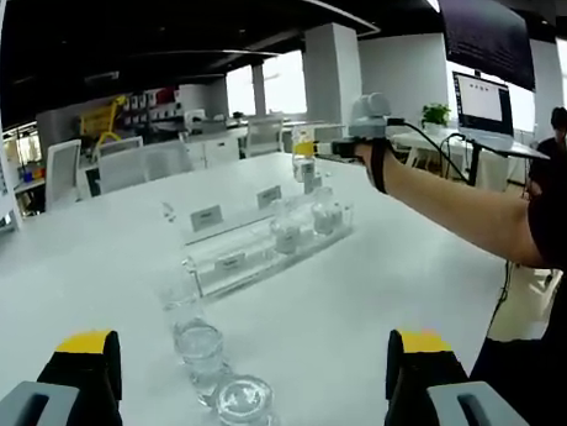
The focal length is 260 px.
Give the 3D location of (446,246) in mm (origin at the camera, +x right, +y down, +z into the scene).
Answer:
(329, 67, 446)

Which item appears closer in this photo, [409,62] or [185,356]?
[185,356]

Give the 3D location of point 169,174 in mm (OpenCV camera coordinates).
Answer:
(-539, -182, 1148)

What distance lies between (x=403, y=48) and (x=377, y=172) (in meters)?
5.279

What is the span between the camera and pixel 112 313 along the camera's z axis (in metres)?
0.306

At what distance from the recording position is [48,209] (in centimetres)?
93.6

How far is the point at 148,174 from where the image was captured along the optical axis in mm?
1083

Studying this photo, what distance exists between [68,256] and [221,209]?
0.409 m

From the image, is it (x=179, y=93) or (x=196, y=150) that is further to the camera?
(x=179, y=93)

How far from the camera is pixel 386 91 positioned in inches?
182.05

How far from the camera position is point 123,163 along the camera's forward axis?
1.004 metres

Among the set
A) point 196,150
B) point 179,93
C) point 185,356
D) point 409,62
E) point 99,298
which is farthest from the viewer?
point 179,93

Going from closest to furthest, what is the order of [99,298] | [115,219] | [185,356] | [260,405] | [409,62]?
[260,405], [185,356], [99,298], [115,219], [409,62]

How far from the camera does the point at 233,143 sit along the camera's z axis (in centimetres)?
268.0

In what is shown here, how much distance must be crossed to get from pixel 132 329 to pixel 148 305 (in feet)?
0.169

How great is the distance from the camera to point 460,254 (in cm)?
41.3

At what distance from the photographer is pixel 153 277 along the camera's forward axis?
1.307 feet

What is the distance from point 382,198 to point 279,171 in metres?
0.487

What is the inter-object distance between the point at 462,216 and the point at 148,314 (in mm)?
479

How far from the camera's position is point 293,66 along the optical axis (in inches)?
197.39

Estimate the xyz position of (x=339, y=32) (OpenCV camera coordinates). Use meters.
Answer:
(1.101, -3.171, 3.783)

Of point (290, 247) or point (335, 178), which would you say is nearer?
point (290, 247)

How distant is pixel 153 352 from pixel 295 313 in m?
0.187
